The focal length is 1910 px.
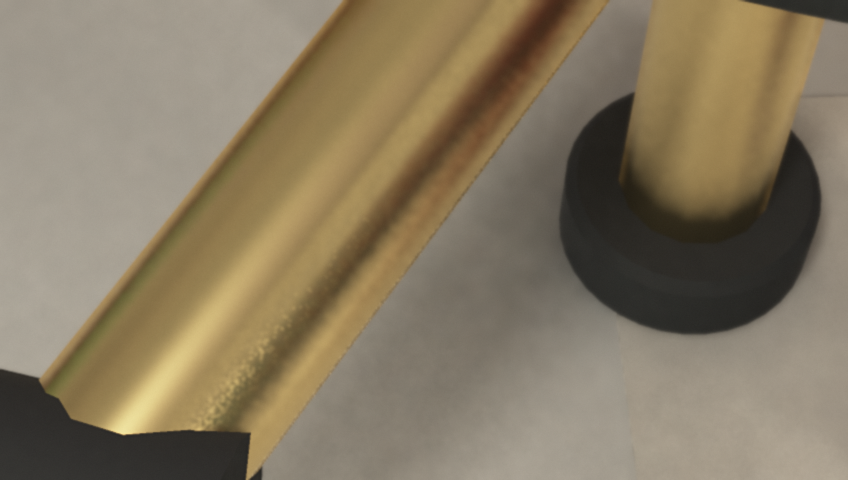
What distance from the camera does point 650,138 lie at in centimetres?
65.2

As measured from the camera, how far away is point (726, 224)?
2.218 ft

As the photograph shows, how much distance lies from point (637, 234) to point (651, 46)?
0.288 ft

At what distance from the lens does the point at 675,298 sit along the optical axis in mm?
681

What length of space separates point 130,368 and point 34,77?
1.153ft

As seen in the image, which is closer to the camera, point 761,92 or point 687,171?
point 761,92

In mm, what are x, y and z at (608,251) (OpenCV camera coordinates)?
(66, 4, 684)

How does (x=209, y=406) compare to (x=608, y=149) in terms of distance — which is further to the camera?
(x=608, y=149)

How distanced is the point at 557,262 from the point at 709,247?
0.07m

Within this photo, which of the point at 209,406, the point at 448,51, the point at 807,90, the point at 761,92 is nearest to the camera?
the point at 209,406

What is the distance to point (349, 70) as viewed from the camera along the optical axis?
0.47 m

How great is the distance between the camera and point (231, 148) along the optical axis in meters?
0.47

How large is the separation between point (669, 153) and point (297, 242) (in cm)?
22.9

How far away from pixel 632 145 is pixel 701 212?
0.110ft

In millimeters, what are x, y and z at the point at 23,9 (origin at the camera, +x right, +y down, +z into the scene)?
(-164, -94, 784)

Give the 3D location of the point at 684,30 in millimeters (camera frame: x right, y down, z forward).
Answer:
(81, -65, 596)

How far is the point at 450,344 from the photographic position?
2.309 ft

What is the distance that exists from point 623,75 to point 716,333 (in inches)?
4.86

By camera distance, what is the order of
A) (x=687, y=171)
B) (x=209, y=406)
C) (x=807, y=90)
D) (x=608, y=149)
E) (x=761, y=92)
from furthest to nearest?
(x=807, y=90), (x=608, y=149), (x=687, y=171), (x=761, y=92), (x=209, y=406)

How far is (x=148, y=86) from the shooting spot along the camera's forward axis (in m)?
0.76

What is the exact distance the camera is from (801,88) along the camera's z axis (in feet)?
2.07

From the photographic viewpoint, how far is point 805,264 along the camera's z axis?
2.371ft

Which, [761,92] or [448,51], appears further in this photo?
[761,92]
